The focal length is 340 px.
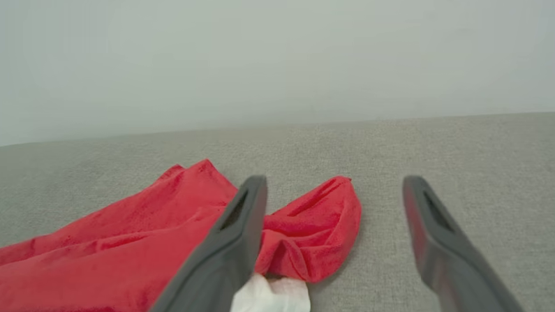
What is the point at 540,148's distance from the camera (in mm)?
332

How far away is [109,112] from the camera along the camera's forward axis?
2.541 feet

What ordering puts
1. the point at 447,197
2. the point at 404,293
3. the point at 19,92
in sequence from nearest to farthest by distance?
1. the point at 404,293
2. the point at 447,197
3. the point at 19,92

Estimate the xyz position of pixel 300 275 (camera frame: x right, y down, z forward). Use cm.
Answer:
(1.6, 8.3, 23.5)

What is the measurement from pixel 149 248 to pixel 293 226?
105 mm

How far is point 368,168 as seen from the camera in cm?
35.1

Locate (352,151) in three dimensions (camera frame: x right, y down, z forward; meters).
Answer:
(0.087, -0.007, 0.388)

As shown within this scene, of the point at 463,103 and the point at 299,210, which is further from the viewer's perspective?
the point at 463,103

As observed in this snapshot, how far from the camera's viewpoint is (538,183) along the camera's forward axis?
288mm

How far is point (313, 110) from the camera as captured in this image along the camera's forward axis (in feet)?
2.16

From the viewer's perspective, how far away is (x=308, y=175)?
360 mm

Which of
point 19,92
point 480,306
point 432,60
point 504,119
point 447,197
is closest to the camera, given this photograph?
point 480,306

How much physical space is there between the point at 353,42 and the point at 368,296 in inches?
17.93

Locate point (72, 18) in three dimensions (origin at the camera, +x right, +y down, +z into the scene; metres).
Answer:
(-0.367, -0.249, 0.672)

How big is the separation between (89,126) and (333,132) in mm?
605

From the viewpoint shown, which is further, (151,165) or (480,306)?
(151,165)

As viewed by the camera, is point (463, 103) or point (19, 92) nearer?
point (463, 103)

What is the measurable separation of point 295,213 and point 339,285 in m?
0.08

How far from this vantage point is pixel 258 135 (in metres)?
0.47

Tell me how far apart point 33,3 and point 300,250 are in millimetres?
715

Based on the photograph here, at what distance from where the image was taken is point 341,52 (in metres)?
0.59

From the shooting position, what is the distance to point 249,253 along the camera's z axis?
87 millimetres

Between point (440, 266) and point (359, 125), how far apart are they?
1.278ft
